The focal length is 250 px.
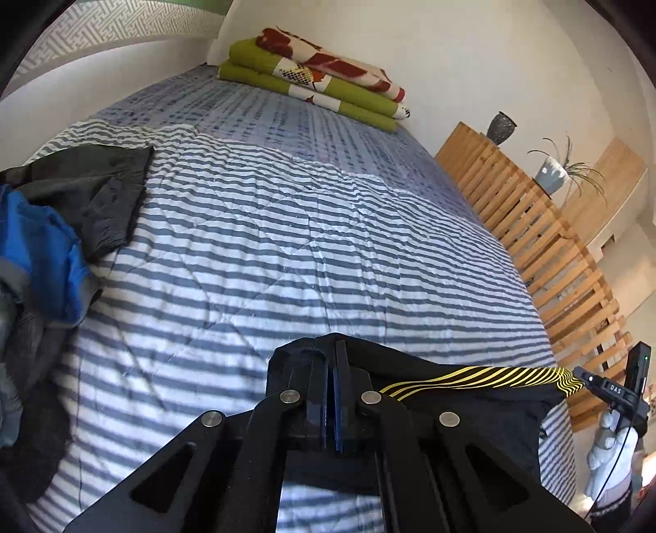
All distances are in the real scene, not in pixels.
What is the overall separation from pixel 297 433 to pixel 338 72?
140.8cm

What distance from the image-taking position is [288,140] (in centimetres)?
61.0

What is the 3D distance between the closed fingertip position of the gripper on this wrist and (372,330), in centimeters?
19.6

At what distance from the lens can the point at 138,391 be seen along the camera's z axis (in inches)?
6.45

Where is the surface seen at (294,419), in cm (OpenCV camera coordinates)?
(-1.2, 4.7, 7.1)

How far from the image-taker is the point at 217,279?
0.905 feet

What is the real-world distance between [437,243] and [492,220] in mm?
600

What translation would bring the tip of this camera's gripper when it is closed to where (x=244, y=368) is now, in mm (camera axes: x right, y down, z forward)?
(-85, 58, 96)

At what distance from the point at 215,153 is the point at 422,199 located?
22.04 inches

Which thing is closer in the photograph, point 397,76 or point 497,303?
point 497,303

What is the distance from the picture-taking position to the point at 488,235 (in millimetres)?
791

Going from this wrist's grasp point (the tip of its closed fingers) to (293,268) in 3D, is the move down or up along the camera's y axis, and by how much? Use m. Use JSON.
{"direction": "up", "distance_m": 0.044}

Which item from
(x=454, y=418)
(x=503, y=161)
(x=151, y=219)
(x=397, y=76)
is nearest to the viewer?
(x=454, y=418)

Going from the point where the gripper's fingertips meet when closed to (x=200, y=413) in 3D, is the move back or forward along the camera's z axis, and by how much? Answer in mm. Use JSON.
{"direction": "forward", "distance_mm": 50}

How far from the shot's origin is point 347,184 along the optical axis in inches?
21.64

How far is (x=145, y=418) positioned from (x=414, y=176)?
991 millimetres

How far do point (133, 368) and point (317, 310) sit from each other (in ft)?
0.734

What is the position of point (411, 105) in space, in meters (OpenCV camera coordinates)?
(0.532, -1.110, 1.295)

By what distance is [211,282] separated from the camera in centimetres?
26.9

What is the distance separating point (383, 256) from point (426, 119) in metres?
1.487

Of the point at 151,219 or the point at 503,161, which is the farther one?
the point at 503,161

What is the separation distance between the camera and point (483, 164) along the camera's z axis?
0.986 meters

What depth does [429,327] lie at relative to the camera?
0.359m

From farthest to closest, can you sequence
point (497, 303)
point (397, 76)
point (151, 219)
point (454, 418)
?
point (397, 76), point (497, 303), point (151, 219), point (454, 418)

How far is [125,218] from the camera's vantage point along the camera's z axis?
245 millimetres

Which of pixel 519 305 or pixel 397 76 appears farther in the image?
pixel 397 76

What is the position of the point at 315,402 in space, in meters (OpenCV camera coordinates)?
(-0.005, 0.043, 0.076)
